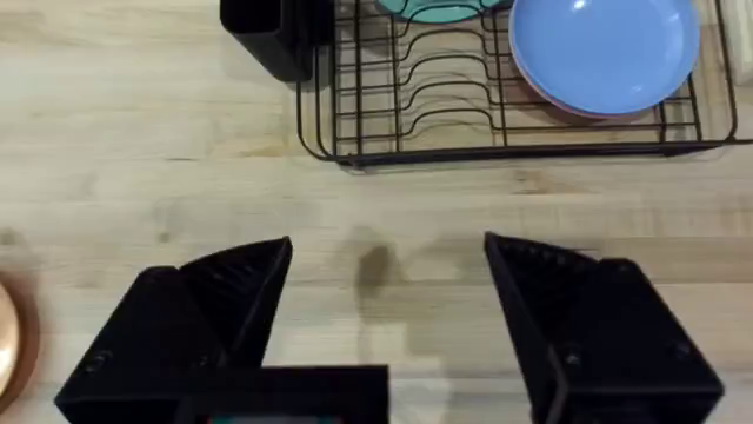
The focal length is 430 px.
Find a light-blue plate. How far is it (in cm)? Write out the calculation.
Position in the image: (606, 53)
Endpoints: (513, 59), (695, 59)
Size in the image = 695 - 513 = 182 px
True size ≈ 17.0 cm
Depth = focal length × true size / size in the image = 430 × 17.0 / 182 = 40.2 cm
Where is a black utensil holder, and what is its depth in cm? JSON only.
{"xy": [277, 34], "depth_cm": 34.5}
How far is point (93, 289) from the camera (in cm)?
44.7
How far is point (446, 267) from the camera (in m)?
0.435
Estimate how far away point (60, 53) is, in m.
0.493
